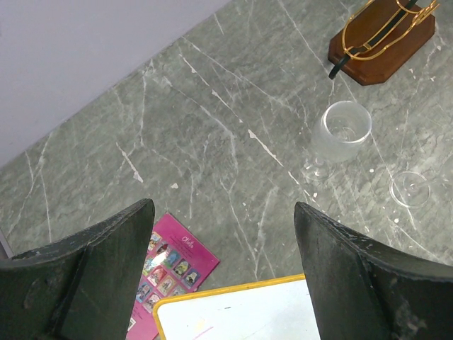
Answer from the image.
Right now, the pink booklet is 373 millimetres from the gripper tips.
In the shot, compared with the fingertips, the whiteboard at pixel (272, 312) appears lower.
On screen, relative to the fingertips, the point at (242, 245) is lower.
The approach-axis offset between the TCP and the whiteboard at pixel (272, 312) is 9 millimetres.
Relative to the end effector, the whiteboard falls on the right.
